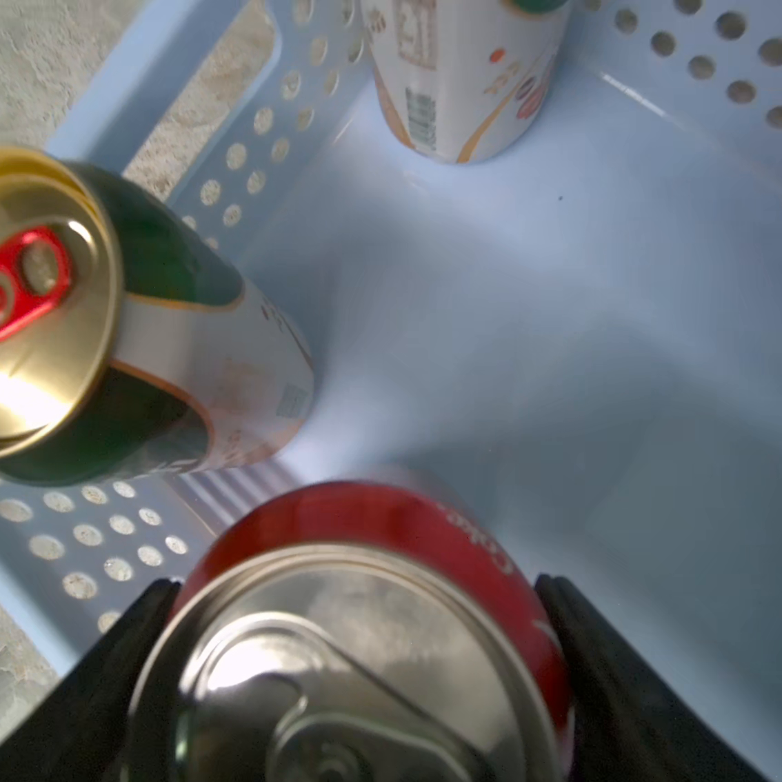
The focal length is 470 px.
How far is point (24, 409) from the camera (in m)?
0.08
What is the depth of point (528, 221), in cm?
18.2
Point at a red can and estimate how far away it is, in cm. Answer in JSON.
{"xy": [353, 682], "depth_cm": 6.1}
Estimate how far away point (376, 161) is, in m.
0.20
